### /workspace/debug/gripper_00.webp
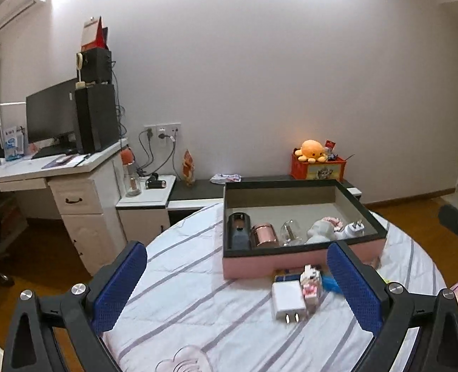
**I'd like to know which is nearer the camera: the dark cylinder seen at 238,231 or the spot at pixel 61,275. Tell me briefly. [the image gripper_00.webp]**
Looks like the dark cylinder seen at 238,231.

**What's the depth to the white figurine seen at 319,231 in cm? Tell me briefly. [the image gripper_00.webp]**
The camera is 33.3cm from the white figurine seen at 319,231.

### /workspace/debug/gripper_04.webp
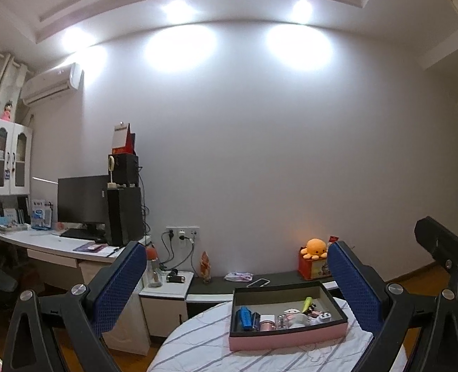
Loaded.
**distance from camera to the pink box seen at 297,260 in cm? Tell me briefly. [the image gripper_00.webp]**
Maybe 30.2cm.

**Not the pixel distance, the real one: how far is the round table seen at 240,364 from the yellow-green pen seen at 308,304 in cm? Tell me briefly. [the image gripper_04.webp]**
Best guess: 27.7cm.

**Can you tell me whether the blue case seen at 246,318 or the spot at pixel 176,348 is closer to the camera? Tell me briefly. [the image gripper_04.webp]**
It looks like the spot at pixel 176,348 is nearer.

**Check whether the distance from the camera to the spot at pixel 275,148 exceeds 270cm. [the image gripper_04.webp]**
no

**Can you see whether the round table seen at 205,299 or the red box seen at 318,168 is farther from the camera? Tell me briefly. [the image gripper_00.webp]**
The red box, it's more distant.

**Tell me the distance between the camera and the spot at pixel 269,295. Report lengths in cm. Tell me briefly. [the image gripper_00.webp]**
The depth is 27.9cm.

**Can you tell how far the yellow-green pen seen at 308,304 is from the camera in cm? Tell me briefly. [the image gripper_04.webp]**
Around 53.2cm.

